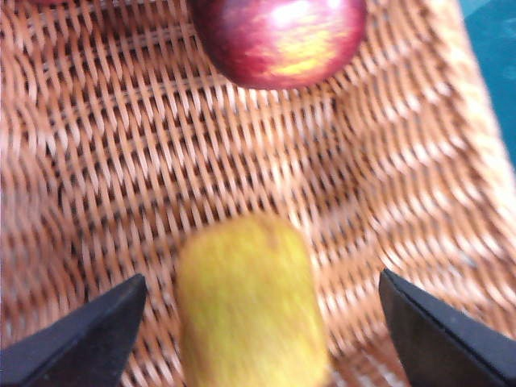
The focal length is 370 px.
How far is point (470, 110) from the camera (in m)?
0.132
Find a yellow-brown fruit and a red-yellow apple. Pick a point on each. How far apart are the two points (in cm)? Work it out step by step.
Yellow-brown fruit: pixel (251, 303), depth ≈ 11.6 cm
Red-yellow apple: pixel (279, 36), depth ≈ 12.5 cm
Offset in the image plane ≈ 8.9 cm
Depth offset = 12.5 - 11.6 = 0.9 cm
Distance = sqrt(offset in the image plane^2 + depth offset^2) = sqrt(8.9^2 + 0.9^2) = 8.9 cm
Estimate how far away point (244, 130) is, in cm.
17.0
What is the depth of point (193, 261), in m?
0.122
